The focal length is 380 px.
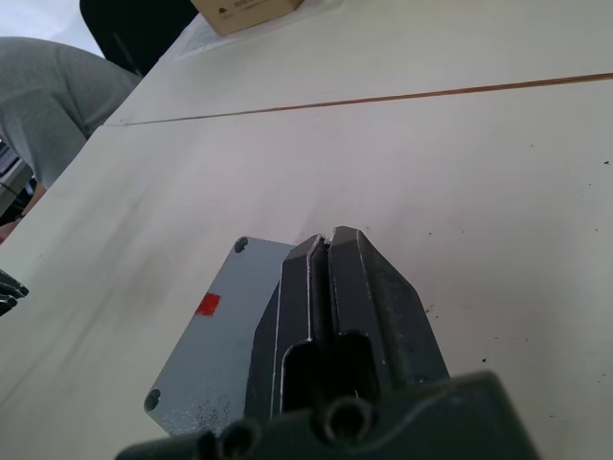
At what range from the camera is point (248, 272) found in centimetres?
13.6

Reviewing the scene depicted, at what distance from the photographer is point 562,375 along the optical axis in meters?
0.121

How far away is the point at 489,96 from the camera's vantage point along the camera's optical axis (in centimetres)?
21.3

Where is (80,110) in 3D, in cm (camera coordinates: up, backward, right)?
(26.5, -85.5, -52.4)

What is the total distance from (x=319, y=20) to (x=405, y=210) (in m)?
0.279

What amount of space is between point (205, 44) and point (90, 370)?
1.535 ft

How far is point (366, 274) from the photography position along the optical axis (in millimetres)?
70

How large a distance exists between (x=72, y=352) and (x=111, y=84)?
777mm

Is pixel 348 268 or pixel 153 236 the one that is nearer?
pixel 348 268

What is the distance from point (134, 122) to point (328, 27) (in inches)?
12.34

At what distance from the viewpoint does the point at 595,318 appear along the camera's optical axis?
12.7cm

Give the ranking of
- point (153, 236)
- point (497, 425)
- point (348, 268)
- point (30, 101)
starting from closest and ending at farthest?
1. point (497, 425)
2. point (348, 268)
3. point (153, 236)
4. point (30, 101)

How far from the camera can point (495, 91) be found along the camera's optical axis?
214 millimetres

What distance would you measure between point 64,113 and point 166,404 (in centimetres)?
94.2

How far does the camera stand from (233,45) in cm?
47.0

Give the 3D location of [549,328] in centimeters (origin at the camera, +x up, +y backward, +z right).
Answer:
(-3.5, -13.0, 8.3)

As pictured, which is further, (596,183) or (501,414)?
(596,183)

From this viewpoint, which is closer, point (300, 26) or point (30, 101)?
point (300, 26)

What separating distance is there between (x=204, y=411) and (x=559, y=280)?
13.0 cm

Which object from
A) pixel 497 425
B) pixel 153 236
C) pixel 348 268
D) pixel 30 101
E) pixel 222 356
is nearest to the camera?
pixel 497 425

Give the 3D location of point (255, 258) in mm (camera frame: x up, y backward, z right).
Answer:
(-12, -139, -20)

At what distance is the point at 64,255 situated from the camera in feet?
1.250

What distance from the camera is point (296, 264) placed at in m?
0.079
